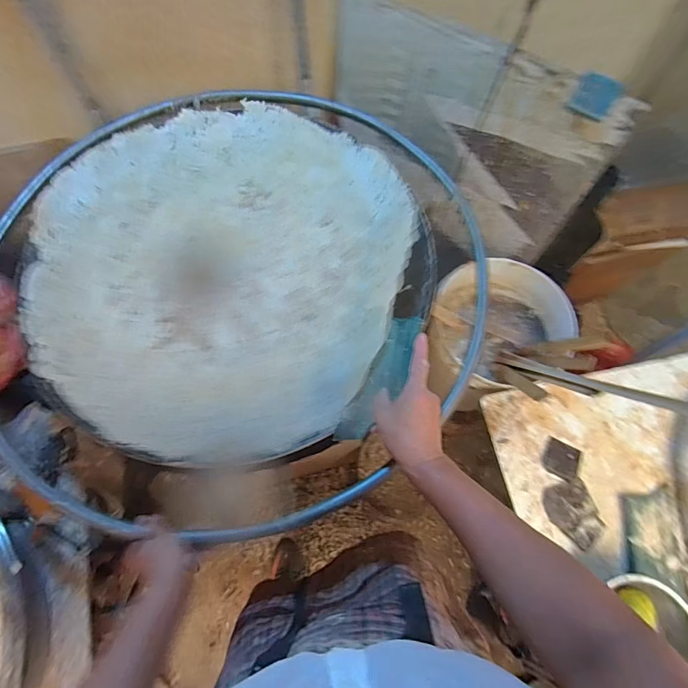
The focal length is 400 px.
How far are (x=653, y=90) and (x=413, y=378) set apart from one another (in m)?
1.40

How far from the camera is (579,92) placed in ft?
2.21

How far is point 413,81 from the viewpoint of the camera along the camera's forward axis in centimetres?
82.0

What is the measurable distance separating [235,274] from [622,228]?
1.10 meters

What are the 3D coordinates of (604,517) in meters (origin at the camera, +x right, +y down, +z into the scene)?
(0.441, 0.293, 0.664)

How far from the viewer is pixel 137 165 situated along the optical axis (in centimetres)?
69.9

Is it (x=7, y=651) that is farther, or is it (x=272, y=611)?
(x=272, y=611)

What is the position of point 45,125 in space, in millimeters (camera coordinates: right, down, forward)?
(-728, -533, 975)

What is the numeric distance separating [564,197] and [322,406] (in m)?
0.67

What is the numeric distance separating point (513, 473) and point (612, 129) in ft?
2.04

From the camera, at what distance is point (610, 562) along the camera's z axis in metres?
0.63

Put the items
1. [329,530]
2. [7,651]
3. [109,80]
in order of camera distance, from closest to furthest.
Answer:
[7,651]
[109,80]
[329,530]

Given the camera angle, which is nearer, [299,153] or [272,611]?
[272,611]

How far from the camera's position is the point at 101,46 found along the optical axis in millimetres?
758

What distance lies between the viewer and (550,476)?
2.259 ft

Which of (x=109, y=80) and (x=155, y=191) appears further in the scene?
(x=109, y=80)

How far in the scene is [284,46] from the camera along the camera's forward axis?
87.0 cm

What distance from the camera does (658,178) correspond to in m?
1.04

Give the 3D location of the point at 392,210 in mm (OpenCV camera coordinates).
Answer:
(81, -223, 663)

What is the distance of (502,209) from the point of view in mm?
916

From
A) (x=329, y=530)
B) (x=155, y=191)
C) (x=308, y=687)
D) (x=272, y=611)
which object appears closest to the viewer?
(x=308, y=687)

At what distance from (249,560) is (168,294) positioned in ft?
3.24

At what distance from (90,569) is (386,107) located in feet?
3.53
